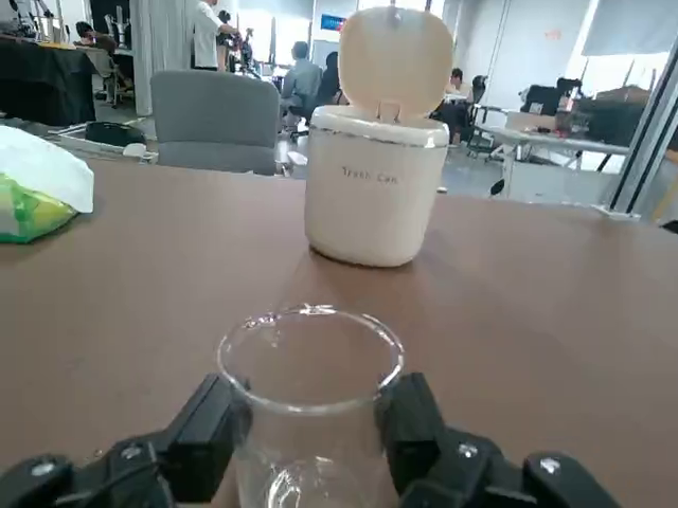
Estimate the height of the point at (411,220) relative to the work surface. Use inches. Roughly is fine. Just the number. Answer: 2
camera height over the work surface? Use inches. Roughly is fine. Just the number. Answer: 7
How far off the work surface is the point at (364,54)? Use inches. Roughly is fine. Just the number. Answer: 7
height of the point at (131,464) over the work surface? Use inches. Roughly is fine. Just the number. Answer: 4
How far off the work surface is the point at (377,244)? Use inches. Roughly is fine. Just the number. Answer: 1
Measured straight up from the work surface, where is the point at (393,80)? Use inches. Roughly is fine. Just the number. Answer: 7
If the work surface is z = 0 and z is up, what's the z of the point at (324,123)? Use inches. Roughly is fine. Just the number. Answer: 5
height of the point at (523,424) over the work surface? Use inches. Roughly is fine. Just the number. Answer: 0
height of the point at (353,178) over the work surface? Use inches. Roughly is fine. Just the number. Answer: 3
